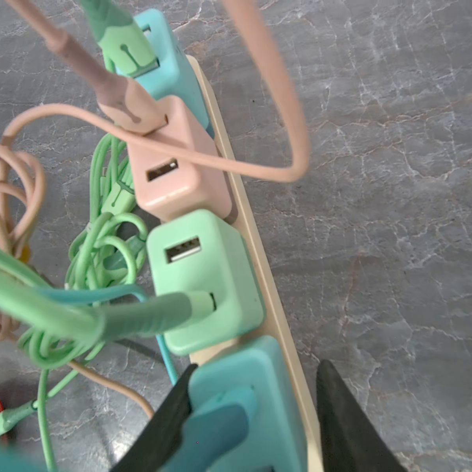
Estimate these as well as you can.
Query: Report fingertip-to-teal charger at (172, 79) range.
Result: Roughly 120 mm.
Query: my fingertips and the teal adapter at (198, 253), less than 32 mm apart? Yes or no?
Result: No.
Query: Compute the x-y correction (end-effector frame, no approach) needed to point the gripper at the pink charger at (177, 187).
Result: 31 mm to the left, 56 mm up.
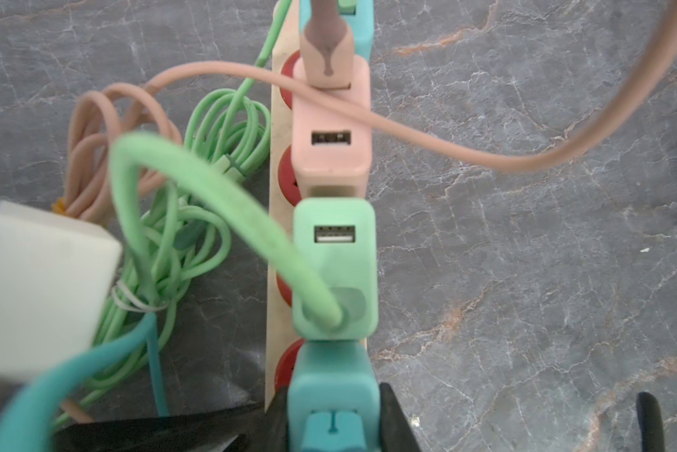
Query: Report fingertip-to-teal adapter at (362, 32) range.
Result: Roughly 112 mm.
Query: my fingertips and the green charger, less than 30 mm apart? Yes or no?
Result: No.
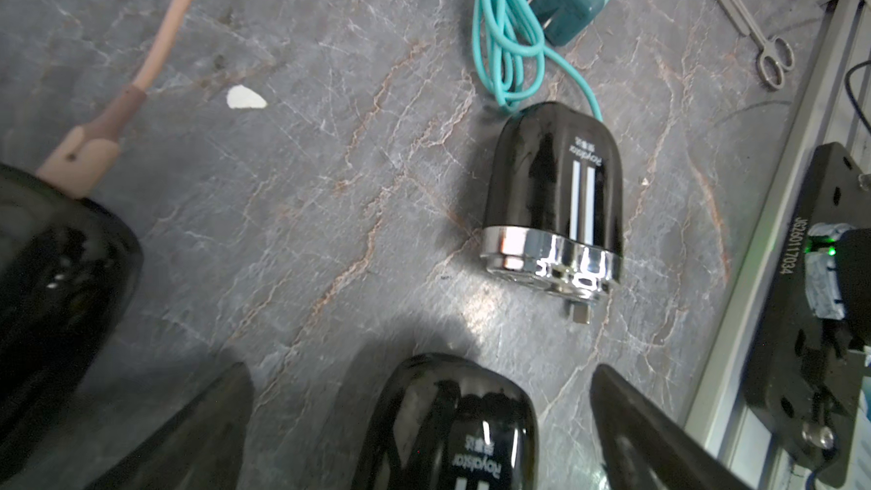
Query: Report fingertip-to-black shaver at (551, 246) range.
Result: Roughly 57 mm.
